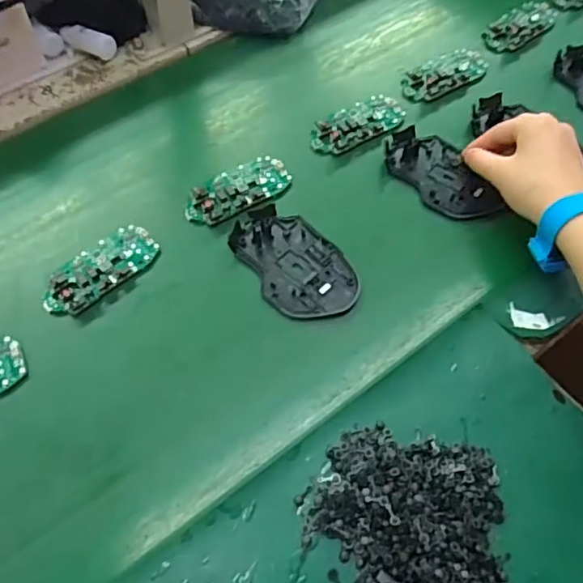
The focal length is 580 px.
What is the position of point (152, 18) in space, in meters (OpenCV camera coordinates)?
(-0.142, -0.280, 0.596)

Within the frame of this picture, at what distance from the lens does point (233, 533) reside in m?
0.366

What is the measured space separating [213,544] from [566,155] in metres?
0.382

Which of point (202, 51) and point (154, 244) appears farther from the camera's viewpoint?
point (202, 51)

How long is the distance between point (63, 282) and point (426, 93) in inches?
15.35

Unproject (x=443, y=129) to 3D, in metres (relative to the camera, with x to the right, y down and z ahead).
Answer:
(0.149, -0.159, 0.570)

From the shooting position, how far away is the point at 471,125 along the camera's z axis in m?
0.567

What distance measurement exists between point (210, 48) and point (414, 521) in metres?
0.526

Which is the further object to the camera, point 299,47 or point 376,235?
point 299,47

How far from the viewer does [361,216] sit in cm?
50.5

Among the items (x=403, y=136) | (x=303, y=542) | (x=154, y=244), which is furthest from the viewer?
(x=403, y=136)

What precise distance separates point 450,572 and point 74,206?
0.413m

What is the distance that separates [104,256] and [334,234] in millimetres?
192

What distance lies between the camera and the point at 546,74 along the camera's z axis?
60.9cm

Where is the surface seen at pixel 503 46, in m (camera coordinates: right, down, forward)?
(0.229, -0.265, 0.631)

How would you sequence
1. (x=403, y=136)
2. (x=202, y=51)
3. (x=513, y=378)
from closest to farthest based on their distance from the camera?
(x=513, y=378), (x=403, y=136), (x=202, y=51)

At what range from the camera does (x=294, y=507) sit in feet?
1.222

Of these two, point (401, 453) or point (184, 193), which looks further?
point (184, 193)

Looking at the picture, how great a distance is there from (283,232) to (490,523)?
26.8 cm

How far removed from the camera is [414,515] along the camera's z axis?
0.359 metres

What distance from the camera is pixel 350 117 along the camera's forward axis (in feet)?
1.843

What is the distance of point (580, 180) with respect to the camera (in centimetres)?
45.1

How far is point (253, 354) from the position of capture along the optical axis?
1.448 ft
